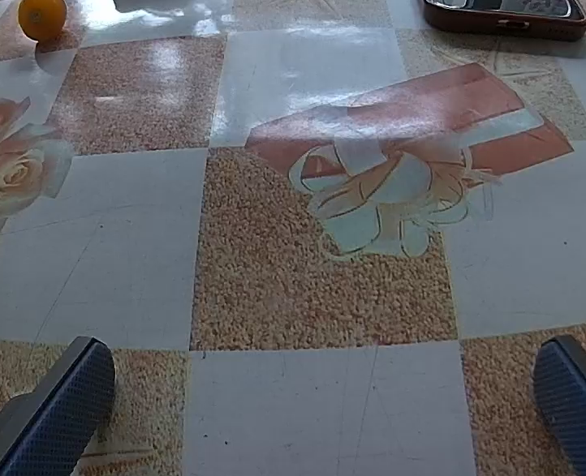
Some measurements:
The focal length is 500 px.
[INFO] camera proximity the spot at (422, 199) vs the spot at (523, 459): the spot at (523, 459)
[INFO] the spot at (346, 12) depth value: 0.190 metres
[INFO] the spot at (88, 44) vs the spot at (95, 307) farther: the spot at (88, 44)
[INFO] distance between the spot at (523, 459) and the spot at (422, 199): 0.076 metres
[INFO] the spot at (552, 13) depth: 0.174 metres
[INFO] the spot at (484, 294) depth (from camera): 0.122 metres
